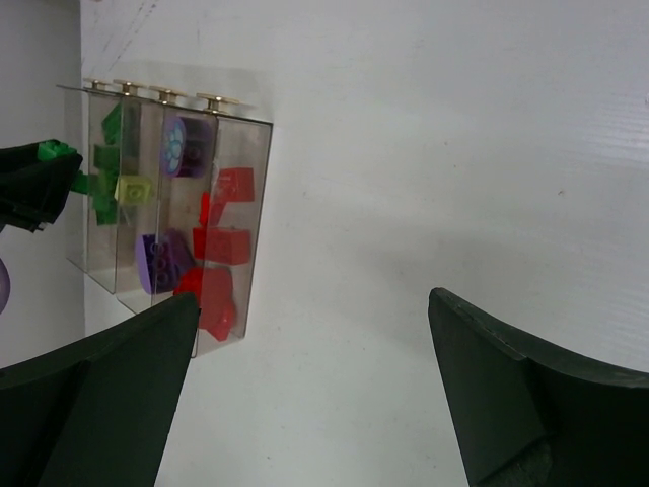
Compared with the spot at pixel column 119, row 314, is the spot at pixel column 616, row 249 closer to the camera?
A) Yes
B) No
A) Yes
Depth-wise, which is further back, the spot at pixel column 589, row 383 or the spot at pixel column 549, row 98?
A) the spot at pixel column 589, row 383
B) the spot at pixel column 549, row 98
B) the spot at pixel column 549, row 98
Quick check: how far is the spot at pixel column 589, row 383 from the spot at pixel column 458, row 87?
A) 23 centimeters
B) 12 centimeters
A) 23 centimeters
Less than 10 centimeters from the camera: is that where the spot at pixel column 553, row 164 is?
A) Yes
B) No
B) No
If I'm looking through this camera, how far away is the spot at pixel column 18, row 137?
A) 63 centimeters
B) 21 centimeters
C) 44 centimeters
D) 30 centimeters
A) 63 centimeters
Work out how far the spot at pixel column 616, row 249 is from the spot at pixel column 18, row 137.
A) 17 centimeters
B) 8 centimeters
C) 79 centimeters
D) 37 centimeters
C) 79 centimeters
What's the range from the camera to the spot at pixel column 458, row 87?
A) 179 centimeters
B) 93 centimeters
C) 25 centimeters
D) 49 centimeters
C) 25 centimeters
